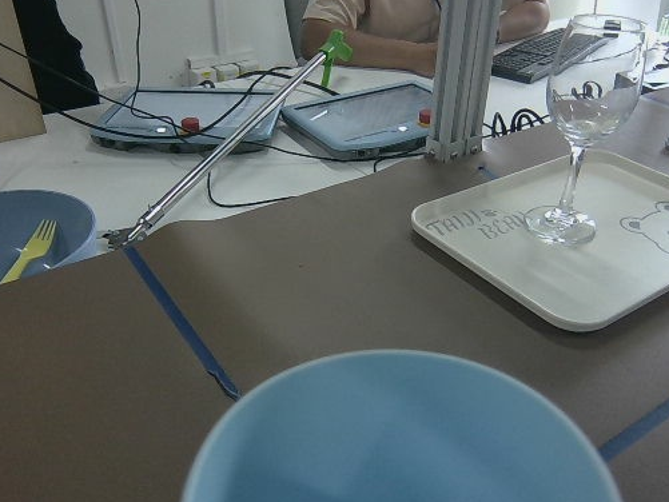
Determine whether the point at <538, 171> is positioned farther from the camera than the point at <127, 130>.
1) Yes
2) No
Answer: 2
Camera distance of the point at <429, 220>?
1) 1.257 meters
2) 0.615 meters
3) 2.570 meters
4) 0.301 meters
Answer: 2
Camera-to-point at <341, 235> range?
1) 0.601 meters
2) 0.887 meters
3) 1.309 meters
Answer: 1
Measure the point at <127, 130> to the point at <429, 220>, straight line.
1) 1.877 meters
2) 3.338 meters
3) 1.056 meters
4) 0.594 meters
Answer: 4
